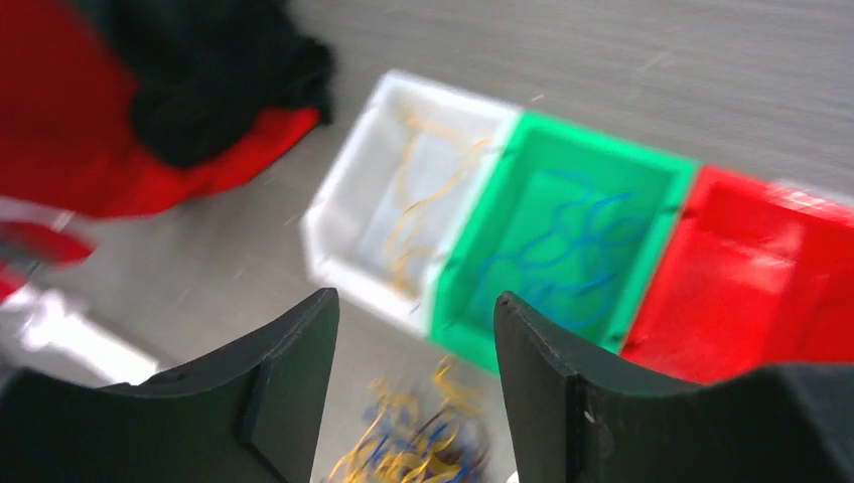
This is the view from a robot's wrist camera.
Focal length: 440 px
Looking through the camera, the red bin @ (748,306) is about 12.2in away.
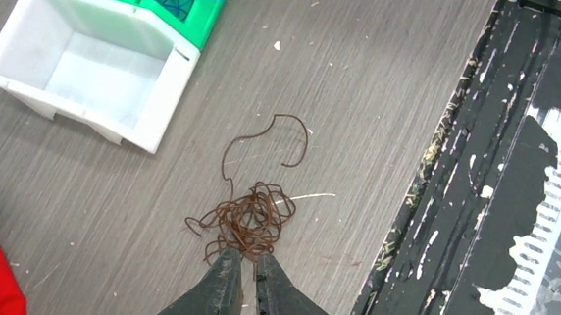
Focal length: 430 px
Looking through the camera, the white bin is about 19.3in away.
